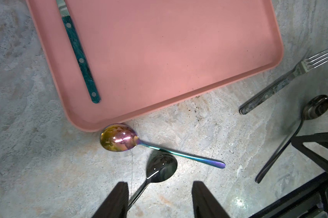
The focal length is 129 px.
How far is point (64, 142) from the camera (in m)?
0.184
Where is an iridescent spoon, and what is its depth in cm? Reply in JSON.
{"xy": [119, 140], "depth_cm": 17.5}
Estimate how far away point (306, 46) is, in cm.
26.6
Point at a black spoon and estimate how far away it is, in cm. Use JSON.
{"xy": [162, 168], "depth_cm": 19.0}
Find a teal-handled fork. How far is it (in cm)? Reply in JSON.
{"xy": [80, 55], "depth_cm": 18.3}
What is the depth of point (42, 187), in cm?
17.8
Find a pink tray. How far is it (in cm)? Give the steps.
Pixel: (167, 46)
Endpoints: (48, 64), (277, 64)
Size in the image = 277 - 48 = 229 px
Real size ~ 37.9 cm
Distance = focal length * real size / size in the image = 129 * 37.9 / 229 = 21.3 cm
